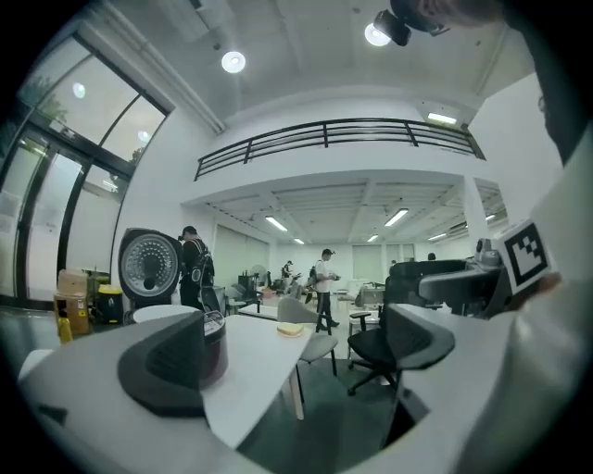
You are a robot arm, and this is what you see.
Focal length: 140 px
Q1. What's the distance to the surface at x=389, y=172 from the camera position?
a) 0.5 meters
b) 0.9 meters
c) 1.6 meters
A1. c) 1.6 meters

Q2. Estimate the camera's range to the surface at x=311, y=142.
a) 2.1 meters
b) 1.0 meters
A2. a) 2.1 meters

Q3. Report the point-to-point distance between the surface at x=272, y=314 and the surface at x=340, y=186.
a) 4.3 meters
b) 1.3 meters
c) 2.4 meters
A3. c) 2.4 meters

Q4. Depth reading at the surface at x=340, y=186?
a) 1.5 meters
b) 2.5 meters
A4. b) 2.5 meters

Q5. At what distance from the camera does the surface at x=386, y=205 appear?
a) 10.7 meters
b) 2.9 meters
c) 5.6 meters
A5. b) 2.9 meters

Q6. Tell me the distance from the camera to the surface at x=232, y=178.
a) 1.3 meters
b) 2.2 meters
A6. b) 2.2 meters

